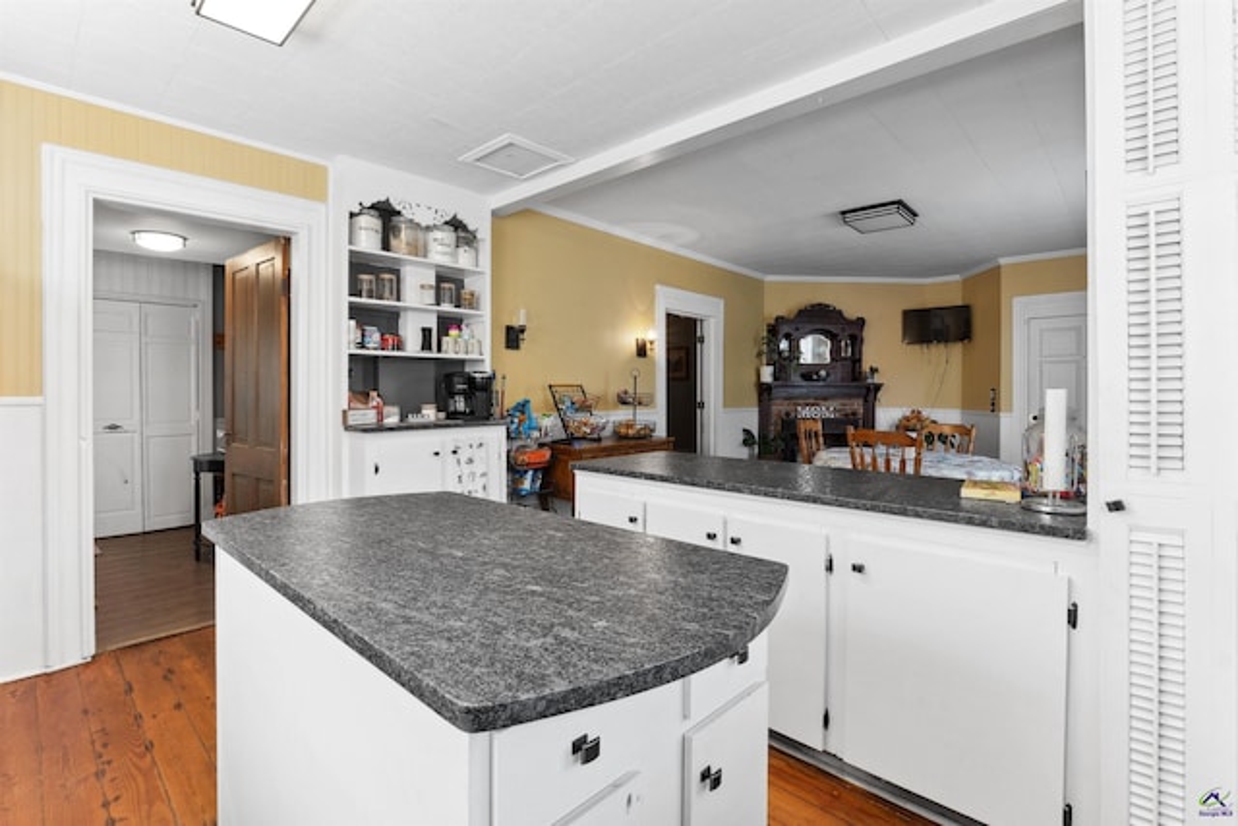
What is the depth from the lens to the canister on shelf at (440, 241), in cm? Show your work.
Edges: (442, 224), (442, 263)
Physical span parallel to the image plane ≈ 25.9 cm
Apparent span = 263 - 224 = 39 px
Focal length ≈ 620 px
Distance = focal length * physical span / apparent span = 620 * 25.9 / 39 = 411.7 cm
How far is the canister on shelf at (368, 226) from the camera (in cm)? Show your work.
Edges: (366, 207), (366, 250)
Physical span parallel to the image plane ≈ 25.8 cm
Apparent span = 250 - 207 = 43 px
Distance = focal length * physical span / apparent span = 620 * 25.8 / 43 = 372.0 cm
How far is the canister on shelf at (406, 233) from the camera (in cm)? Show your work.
Edges: (404, 215), (404, 254)
Physical span parallel to the image plane ≈ 25.0 cm
Apparent span = 254 - 215 = 39 px
Distance = focal length * physical span / apparent span = 620 * 25.0 / 39 = 397.4 cm
